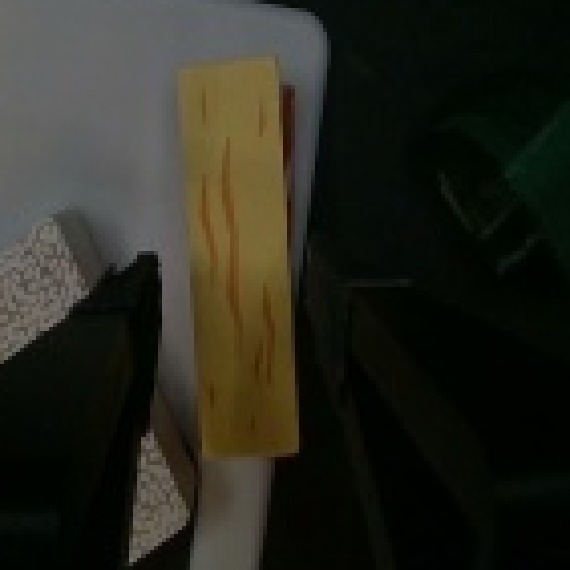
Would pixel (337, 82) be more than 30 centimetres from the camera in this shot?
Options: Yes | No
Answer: No
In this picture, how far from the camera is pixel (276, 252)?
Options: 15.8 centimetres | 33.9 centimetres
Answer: 15.8 centimetres
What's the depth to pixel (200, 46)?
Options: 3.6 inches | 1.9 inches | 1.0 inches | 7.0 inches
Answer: 7.0 inches
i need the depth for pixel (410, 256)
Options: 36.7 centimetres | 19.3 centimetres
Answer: 19.3 centimetres
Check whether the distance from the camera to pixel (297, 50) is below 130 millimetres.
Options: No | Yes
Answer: No
